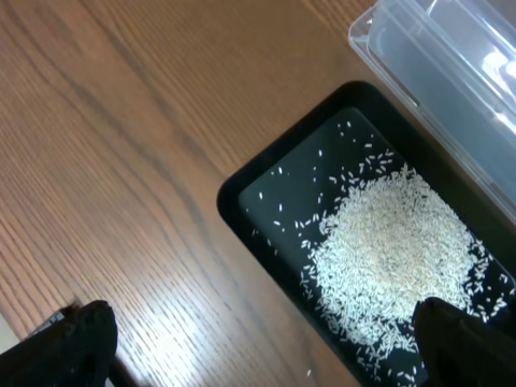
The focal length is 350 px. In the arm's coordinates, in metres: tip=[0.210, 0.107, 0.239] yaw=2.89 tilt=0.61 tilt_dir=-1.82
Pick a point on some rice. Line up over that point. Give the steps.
Rice: at (389, 253)
Spot straight below the gripper: (261, 268)
Error right in the picture ≈ 0.124 m
Error up in the picture ≈ 0.015 m
Picture right, in the arm's axes = (cos(yaw), sin(yaw)) = (cos(2.89), sin(2.89)) = (-0.969, 0.249)
Picture up, in the arm's axes = (-sin(yaw), cos(yaw)) = (-0.249, -0.969)
Move = error right * picture right + error up * picture up = 0.124 * (-0.969, 0.249) + 0.015 * (-0.249, -0.969) = (-0.124, 0.016) m
Target = tip + move = (0.210, 0.107) + (-0.124, 0.016) = (0.086, 0.123) m
Length of the move = sqrt((-0.124)^2 + 0.016^2) = 0.125 m
Lined up to begin with (within 0.02 m)? 0.125 >= 0.02, so no
